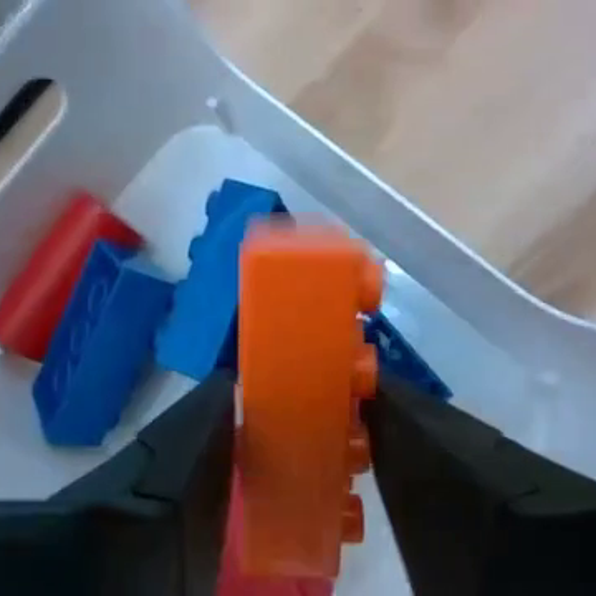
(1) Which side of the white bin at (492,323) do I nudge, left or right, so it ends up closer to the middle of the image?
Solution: right
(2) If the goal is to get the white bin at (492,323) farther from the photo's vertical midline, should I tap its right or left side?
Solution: left
